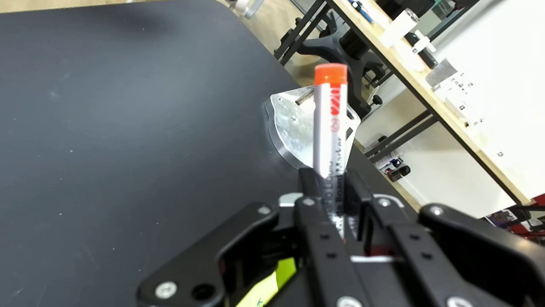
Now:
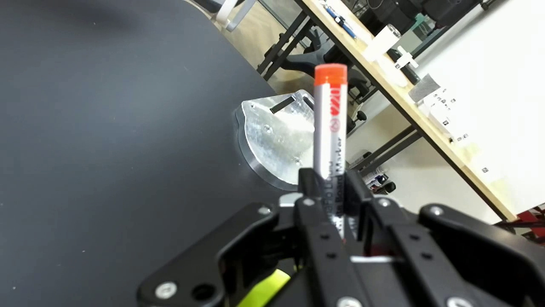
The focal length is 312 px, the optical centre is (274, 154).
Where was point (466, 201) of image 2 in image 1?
[479, 185]
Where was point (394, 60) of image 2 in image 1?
[411, 44]
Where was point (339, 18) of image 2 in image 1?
[357, 3]
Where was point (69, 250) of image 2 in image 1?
[147, 223]
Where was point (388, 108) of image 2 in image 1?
[404, 92]
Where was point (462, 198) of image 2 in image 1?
[476, 182]
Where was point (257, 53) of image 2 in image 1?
[273, 37]
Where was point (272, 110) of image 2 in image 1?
[297, 102]
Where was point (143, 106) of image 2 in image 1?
[189, 103]
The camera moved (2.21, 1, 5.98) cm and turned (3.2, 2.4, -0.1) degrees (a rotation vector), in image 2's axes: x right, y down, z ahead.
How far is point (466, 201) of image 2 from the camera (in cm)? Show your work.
Match in image 1: (479, 185)
Lens distortion: small
Without the rotation = (479, 185) rotated by (-3.2, -2.4, 0.1) degrees = (462, 202)
Parallax in x = 462 - 466 = -4 px, too small to triangulate
Depth: about 198.8 cm
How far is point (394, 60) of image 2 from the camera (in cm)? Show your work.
Match in image 1: (411, 44)
Lens distortion: small
Without the rotation = (411, 44) rotated by (-3.2, -2.4, 0.1) degrees = (394, 65)
Parallax in y = 65 - 60 = 5 px, too small to triangulate
Depth: about 157.7 cm
